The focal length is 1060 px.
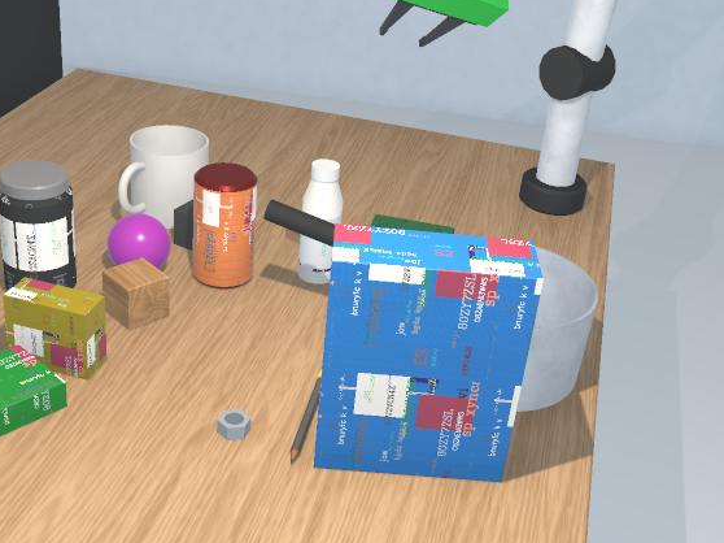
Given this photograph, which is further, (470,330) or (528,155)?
(528,155)

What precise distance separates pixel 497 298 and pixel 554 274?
0.286m

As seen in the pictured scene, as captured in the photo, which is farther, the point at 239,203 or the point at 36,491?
the point at 239,203

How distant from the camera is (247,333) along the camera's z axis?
107.4 centimetres

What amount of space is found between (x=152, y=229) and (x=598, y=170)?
698mm

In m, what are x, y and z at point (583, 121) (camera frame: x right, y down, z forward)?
(0.279, -0.189, 1.338)

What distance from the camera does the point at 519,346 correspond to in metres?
0.839

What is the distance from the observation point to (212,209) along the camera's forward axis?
1.095 metres

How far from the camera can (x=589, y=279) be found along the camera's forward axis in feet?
3.413

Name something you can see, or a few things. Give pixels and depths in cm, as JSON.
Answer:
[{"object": "mug", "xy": [162, 173], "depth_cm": 121.7}, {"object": "can", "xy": [223, 225], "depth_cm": 110.2}, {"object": "ball", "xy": [139, 240], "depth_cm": 111.1}, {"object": "bottle", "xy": [323, 207], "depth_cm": 112.7}]

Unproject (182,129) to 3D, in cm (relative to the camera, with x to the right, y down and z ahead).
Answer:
(-21.6, -17.1, 128.3)

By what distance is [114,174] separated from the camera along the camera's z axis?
4.475 ft

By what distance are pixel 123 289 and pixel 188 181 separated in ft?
0.749

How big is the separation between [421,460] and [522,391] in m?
0.143

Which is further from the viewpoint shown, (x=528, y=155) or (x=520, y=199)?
(x=528, y=155)

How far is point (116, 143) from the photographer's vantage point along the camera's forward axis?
57.03 inches

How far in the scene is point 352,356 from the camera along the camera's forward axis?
33.31 inches

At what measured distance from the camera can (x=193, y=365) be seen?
1017 mm
